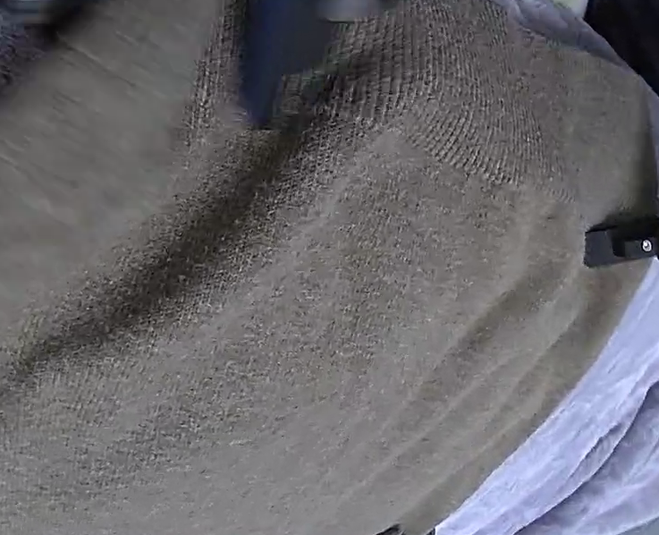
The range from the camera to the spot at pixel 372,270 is 170mm.
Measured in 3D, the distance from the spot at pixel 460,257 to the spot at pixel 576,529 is 644mm.
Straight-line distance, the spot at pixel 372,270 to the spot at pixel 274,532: 172mm.
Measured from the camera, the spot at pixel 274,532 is 266mm away.
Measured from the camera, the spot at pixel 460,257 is 193mm away.
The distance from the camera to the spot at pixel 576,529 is 638mm.
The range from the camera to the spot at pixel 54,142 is 91mm.
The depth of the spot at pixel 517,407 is 328mm.
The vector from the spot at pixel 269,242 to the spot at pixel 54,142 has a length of 59mm.
